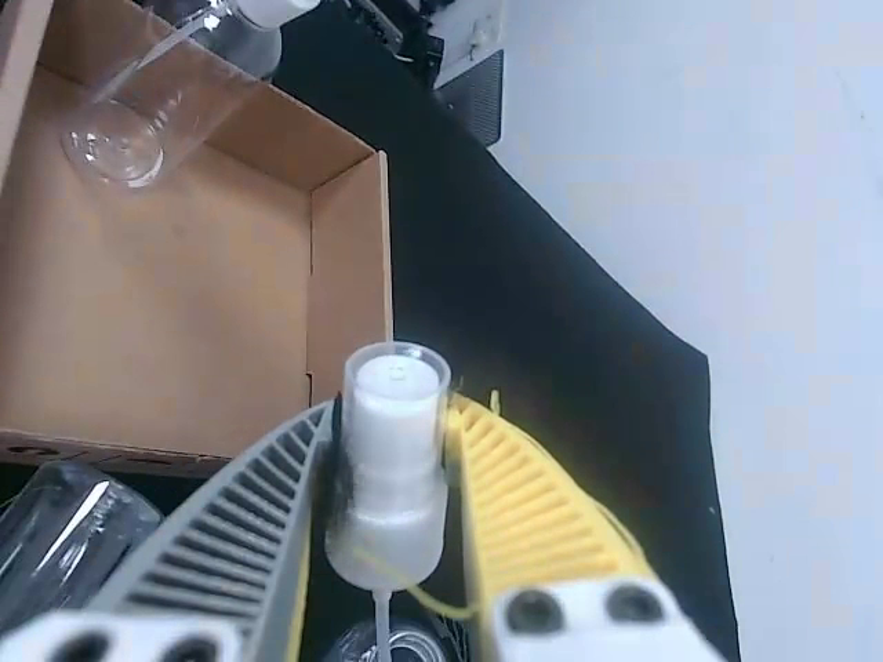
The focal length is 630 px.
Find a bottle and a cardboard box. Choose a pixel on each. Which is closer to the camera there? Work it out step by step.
Bottle: pixel (195, 55), depth ≈ 20.3 cm
Cardboard box: pixel (182, 313), depth ≈ 26.4 cm
Comparison: 20.3 < 26.4
Answer: bottle
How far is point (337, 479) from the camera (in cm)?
12.2
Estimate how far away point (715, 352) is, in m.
0.87
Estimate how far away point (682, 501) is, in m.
0.59
